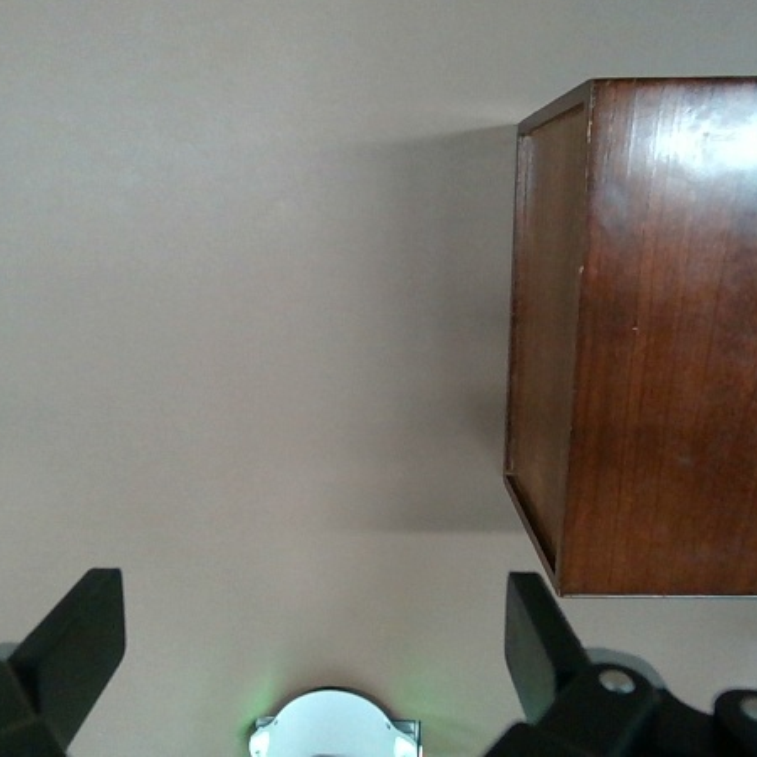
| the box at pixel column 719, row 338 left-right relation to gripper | right |
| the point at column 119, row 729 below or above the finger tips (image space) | below |
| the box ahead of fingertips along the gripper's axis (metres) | 0.257 |
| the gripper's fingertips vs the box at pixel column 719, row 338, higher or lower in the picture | lower |
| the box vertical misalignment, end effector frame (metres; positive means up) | 0.054 |
